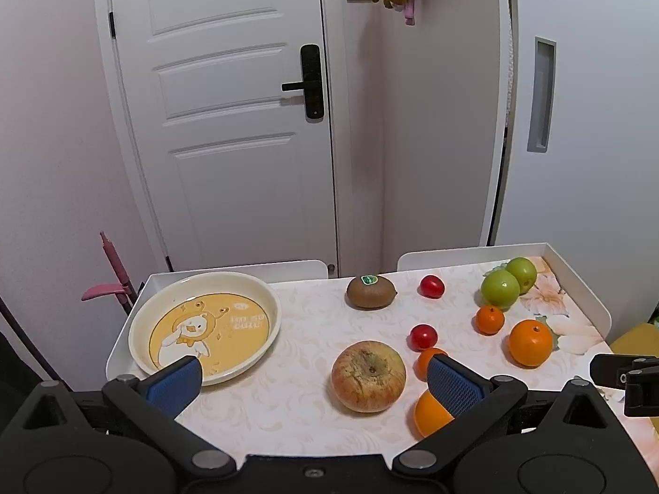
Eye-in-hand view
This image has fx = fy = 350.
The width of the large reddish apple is 68 mm.
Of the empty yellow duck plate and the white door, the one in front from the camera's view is the empty yellow duck plate.
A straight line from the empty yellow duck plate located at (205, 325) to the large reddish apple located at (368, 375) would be 235 mm long.
